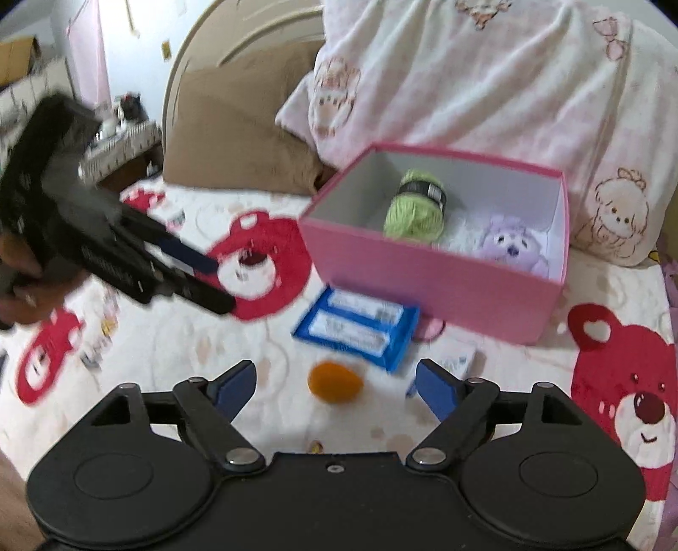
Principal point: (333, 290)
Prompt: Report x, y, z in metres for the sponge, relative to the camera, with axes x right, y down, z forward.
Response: (0.001, 0.082, 0.285)

